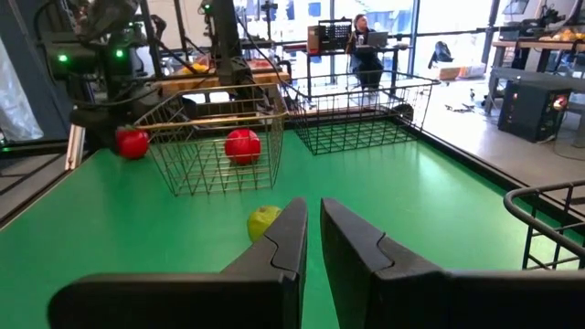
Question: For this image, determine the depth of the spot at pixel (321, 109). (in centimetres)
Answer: Maybe 82.5 cm.

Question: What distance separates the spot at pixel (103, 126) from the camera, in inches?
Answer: About 24.2 in.

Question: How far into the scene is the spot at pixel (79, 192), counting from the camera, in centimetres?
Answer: The camera is 53.1 cm from the spot at pixel (79, 192).

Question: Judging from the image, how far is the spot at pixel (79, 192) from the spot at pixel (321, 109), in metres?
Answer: They're about 0.588 m apart.

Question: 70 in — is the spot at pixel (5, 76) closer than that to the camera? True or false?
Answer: false

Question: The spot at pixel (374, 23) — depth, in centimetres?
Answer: Somewhere near 374.4 cm.

